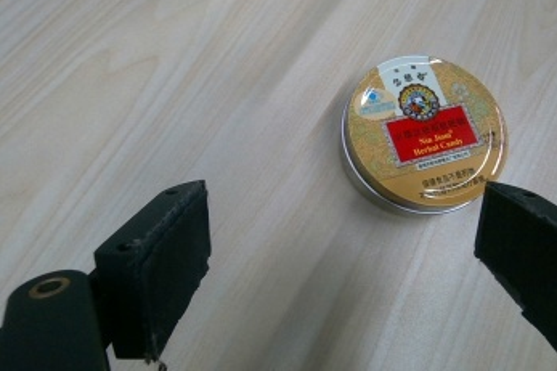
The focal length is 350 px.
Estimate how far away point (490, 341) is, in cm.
14.6
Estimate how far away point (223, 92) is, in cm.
16.8
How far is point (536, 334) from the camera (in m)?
0.149
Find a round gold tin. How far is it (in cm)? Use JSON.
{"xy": [424, 132], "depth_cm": 14.5}
